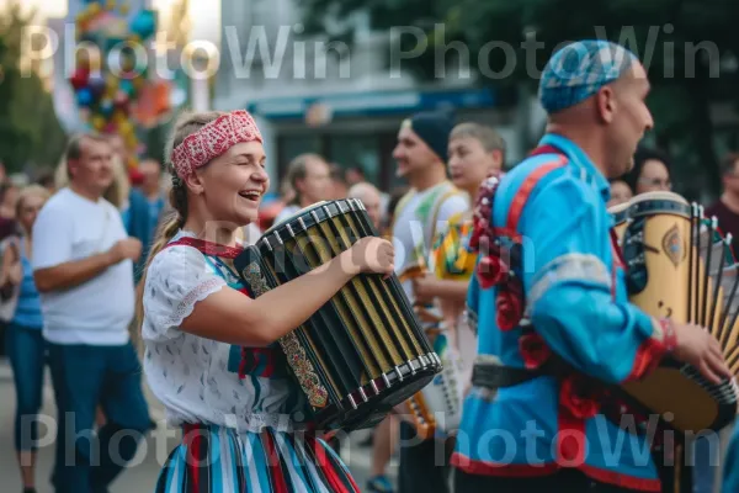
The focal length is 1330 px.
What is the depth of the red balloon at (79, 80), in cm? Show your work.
Opposite edges: (79, 68), (79, 89)
Actual span ≈ 25.5 cm
Span in the image = 89 - 68 = 21 px
Distance from the camera = focal length * actual span / span in the image = 1330 * 25.5 / 21 = 1615.0 cm
